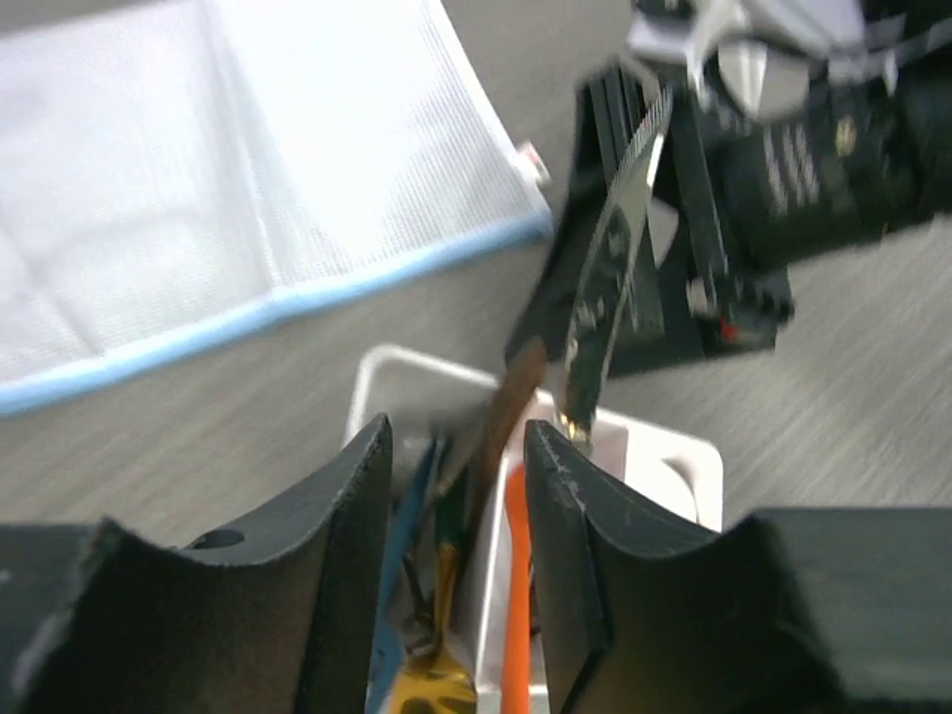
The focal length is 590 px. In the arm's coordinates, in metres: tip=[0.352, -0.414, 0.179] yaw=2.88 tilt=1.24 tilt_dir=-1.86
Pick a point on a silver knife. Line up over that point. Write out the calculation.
Silver knife: pixel (603, 289)
Going straight down, the gripper lands at: (443, 505)
Gap right in the picture ≈ 0.049 m
Gap up in the picture ≈ 0.060 m
Picture right, in the arm's axes = (cos(yaw), sin(yaw)) = (cos(2.88), sin(2.88)) = (-0.966, 0.259)
Picture up, in the arm's axes = (-sin(yaw), cos(yaw)) = (-0.259, -0.966)
Move = gap right * picture right + gap up * picture up = 0.049 * (-0.966, 0.259) + 0.060 * (-0.259, -0.966) = (-0.063, -0.045) m
New position = tip + move = (0.352, -0.414) + (-0.063, -0.045) = (0.289, -0.459) m
Distance to move = sqrt((-0.063)^2 + (-0.045)^2) = 0.077 m
Lined up to begin with (within 0.02 m)? 0.077 >= 0.02, so no
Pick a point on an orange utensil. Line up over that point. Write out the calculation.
Orange utensil: pixel (521, 571)
Going straight down, the gripper lands at: (443, 505)
Gap right in the picture ≈ 0.021 m
Gap up in the picture ≈ -0.033 m
Picture right, in the arm's axes = (cos(yaw), sin(yaw)) = (cos(2.88), sin(2.88)) = (-0.966, 0.259)
Picture up, in the arm's axes = (-sin(yaw), cos(yaw)) = (-0.259, -0.966)
Move = gap right * picture right + gap up * picture up = 0.021 * (-0.966, 0.259) + (-0.033) * (-0.259, -0.966) = (-0.012, 0.037) m
New position = tip + move = (0.352, -0.414) + (-0.012, 0.037) = (0.340, -0.377) m
Distance to move = sqrt((-0.012)^2 + 0.037^2) = 0.039 m
Lined up to begin with (within 0.02 m)? 0.039 >= 0.02, so no
